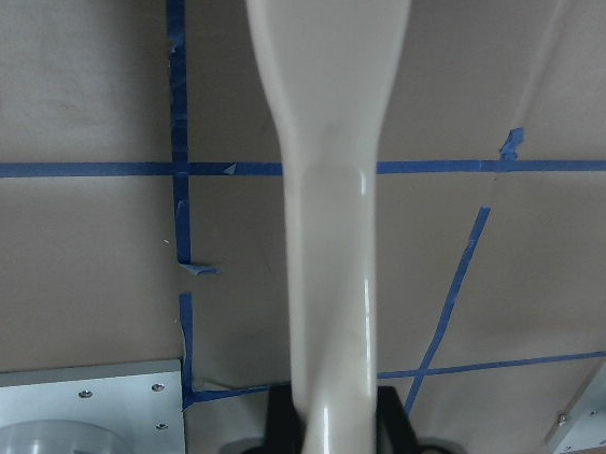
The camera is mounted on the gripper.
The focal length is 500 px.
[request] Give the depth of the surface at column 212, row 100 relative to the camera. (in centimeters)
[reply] 30.8
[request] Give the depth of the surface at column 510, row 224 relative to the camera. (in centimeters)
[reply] 42.3
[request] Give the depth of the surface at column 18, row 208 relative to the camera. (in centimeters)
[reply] 32.1
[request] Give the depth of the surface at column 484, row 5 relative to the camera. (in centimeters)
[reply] 31.0
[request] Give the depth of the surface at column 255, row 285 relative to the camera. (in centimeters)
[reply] 40.4
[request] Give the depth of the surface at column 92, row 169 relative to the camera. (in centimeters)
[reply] 31.6
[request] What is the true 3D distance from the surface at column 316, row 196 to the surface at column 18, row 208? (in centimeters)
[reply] 27.6
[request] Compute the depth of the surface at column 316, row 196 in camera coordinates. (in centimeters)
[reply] 11.8
